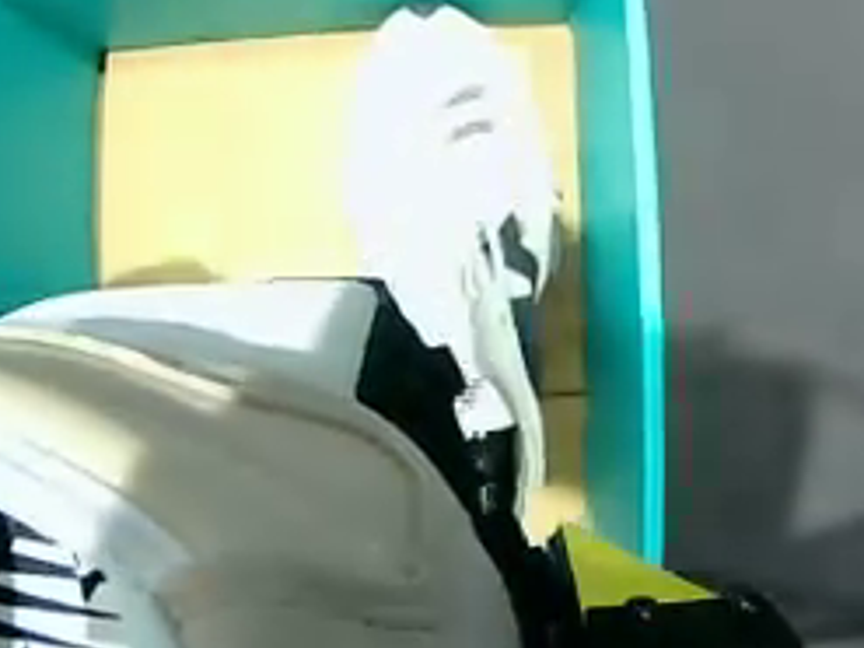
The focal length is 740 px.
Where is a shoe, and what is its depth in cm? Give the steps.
Location: (456, 194)
Endpoints: (362, 259), (554, 259)
Span in pixels = 554 − 362 = 192 px
Real span ≈ 8.9 cm
Distance = focal length × real span / span in pixels = 740 × 8.9 / 192 = 34.3 cm
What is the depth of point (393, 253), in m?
0.32
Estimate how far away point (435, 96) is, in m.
0.33
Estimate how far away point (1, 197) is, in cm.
28.3
